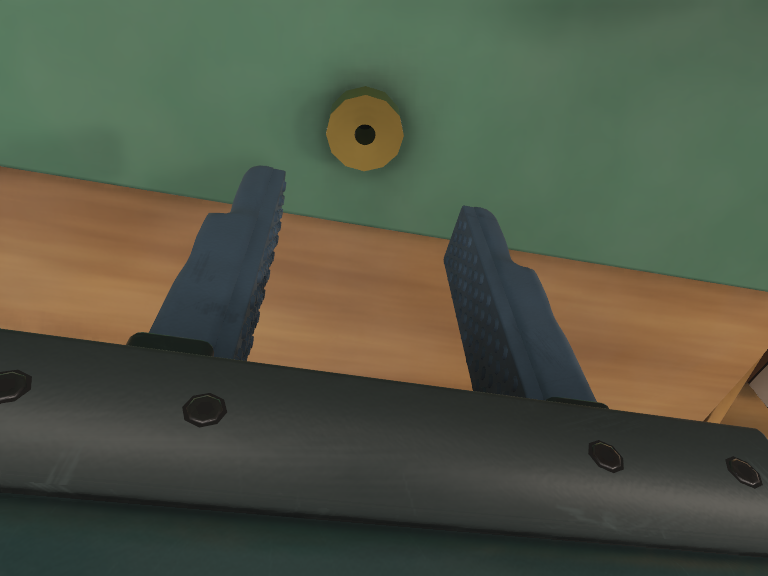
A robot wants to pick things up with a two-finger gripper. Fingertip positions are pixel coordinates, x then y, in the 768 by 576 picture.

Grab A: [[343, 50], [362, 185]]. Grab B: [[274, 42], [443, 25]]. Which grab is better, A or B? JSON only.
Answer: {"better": "A", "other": "misses"}

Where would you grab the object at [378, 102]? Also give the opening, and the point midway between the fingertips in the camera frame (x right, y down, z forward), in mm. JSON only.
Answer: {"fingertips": [[302, 122], [425, 122]], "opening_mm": 53, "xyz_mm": [-9, -72, 221]}

